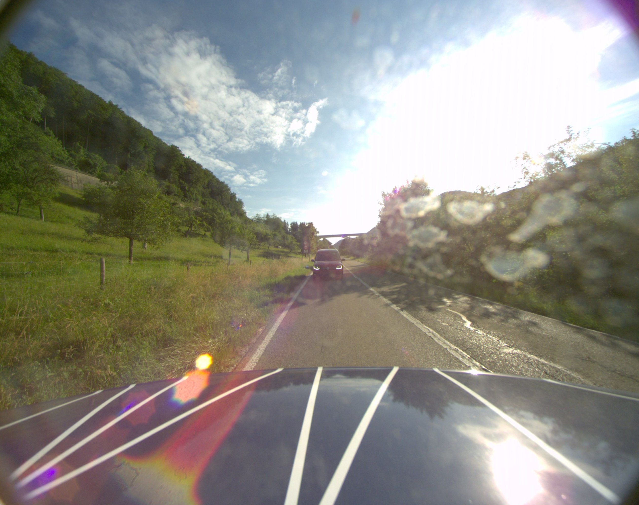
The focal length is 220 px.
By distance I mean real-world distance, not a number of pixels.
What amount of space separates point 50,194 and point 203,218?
20.5 metres

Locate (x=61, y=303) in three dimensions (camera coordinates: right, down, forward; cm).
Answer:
(-578, 108, 500)

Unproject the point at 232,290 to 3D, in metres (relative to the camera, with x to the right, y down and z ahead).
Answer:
(-2.95, 1.19, 7.49)

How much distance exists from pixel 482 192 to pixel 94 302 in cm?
1867

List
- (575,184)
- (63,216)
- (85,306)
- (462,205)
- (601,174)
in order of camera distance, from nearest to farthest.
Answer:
(85,306) < (575,184) < (601,174) < (462,205) < (63,216)

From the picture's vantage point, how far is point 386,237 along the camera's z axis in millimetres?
20773

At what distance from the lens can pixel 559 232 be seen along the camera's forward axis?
6.86 meters

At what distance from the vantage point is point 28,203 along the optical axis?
26241mm

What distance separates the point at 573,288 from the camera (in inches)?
235

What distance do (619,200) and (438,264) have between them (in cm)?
874

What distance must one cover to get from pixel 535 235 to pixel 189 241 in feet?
131

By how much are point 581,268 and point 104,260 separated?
21521 millimetres

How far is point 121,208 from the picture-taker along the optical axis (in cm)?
1123

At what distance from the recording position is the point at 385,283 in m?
11.3

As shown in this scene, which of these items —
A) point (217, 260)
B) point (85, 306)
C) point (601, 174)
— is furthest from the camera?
point (217, 260)

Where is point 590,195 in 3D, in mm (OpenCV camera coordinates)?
(11610, -2545, 9666)

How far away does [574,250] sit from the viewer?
6.40m

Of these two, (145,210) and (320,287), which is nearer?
(320,287)

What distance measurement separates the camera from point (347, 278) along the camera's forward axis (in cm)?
1429

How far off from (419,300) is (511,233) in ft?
28.8

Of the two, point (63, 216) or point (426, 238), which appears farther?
point (63, 216)

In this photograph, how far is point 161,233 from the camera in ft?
44.1

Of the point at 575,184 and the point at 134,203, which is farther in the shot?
the point at 134,203
